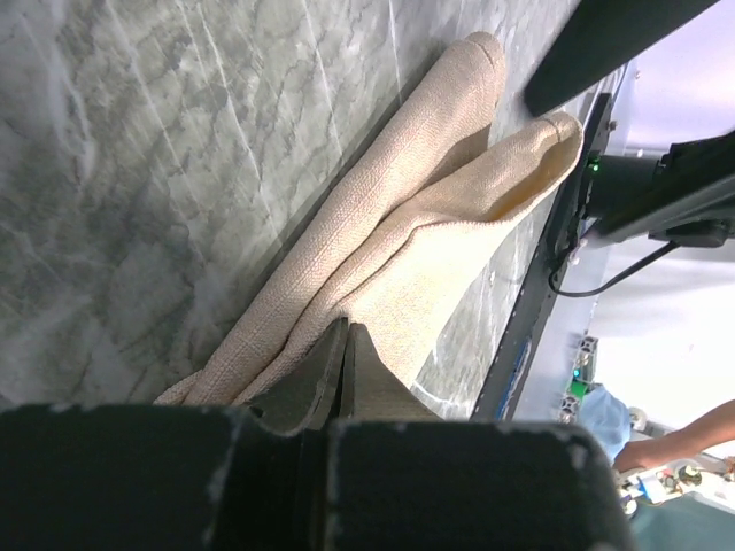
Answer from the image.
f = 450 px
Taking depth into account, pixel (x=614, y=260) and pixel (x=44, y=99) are 130.6 cm apart.
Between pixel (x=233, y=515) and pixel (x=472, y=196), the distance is 15.3 cm.
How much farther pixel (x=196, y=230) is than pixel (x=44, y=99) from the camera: 3.0 cm.
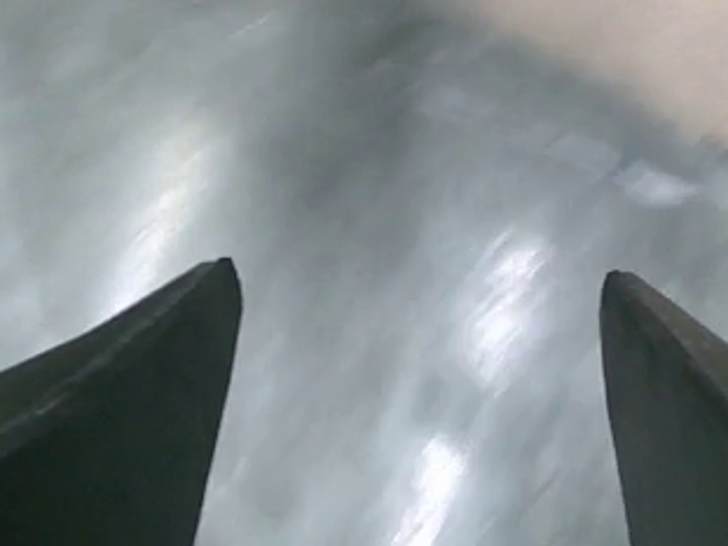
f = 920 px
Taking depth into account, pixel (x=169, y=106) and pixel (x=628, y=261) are 14.2 cm apart.
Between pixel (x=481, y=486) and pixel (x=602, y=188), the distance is 9.8 cm.
